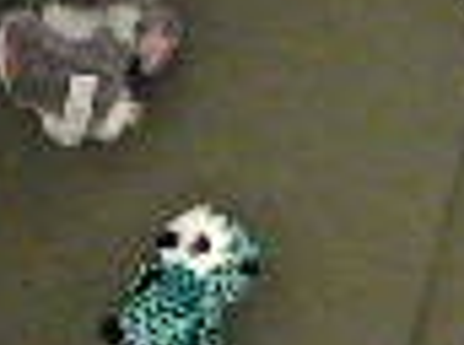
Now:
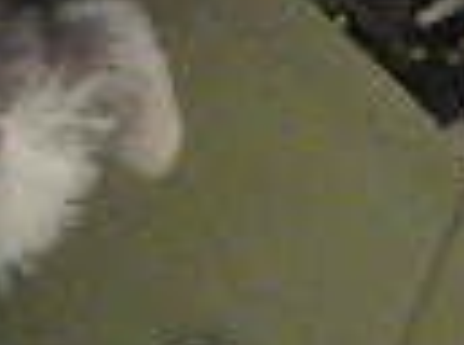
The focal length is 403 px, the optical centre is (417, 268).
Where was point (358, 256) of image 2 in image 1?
[381, 104]
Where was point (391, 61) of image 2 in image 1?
hidden
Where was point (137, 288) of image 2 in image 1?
[128, 159]
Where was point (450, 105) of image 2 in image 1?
out of view
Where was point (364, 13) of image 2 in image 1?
out of view
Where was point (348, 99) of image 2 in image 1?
out of view
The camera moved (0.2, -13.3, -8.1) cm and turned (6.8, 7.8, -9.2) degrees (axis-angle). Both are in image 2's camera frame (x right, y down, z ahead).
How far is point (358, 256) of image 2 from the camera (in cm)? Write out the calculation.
Match in image 1: (381, 104)
Lens distortion: too large to triangulate
Depth by eye ≈ 55.5 cm
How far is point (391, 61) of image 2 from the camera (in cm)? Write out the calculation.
Match in image 1: hidden, so can't triangulate
Depth by eye ≈ 460.4 cm
